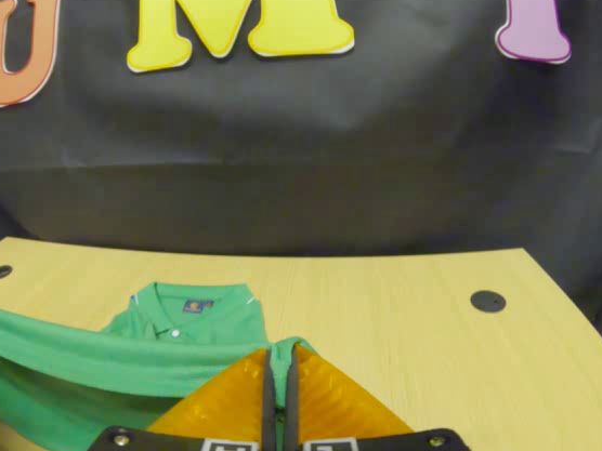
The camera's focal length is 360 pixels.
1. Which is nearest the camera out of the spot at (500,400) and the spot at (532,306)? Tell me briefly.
The spot at (500,400), I think.
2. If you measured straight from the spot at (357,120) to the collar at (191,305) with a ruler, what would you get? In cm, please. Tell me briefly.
About 37.2 centimetres.
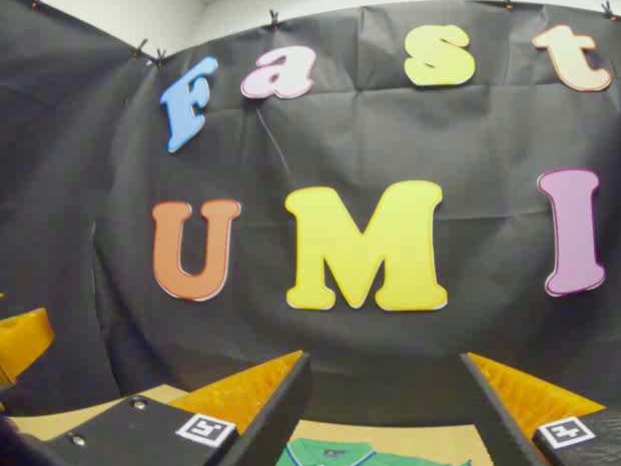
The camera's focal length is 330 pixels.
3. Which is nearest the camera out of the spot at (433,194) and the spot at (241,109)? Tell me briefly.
The spot at (433,194), I think.
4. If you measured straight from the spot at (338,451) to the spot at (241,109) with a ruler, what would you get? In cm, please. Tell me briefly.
About 98.3 centimetres.
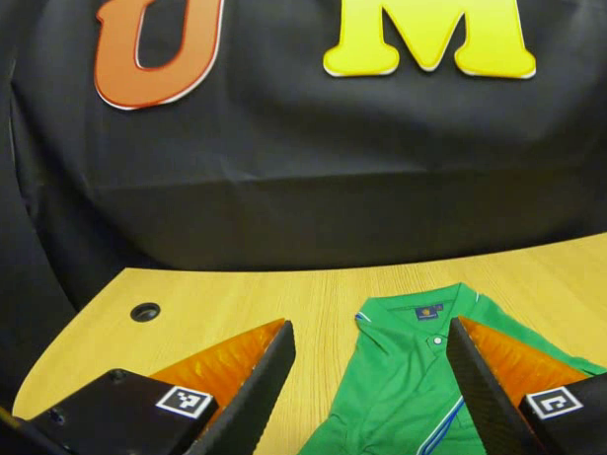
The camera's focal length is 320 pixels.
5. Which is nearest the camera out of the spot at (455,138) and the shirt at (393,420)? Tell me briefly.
The shirt at (393,420), I think.
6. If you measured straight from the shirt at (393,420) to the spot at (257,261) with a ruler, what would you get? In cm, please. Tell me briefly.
About 37.4 centimetres.
